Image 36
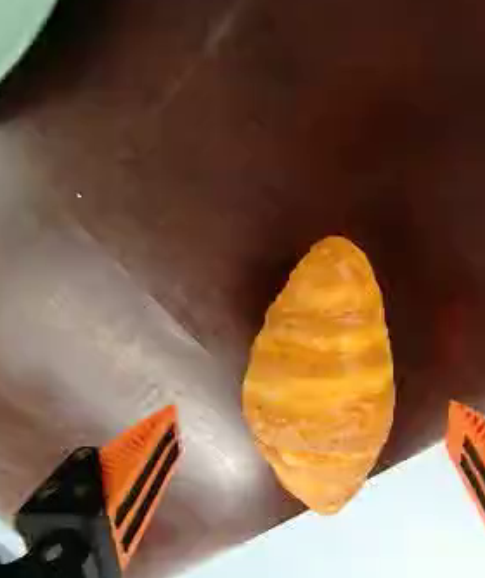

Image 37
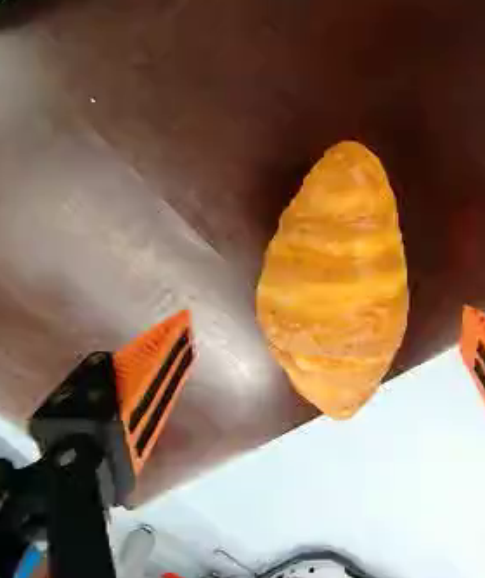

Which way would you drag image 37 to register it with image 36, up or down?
down
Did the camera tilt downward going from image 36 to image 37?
yes
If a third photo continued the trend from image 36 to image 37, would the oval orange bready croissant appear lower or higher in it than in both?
higher
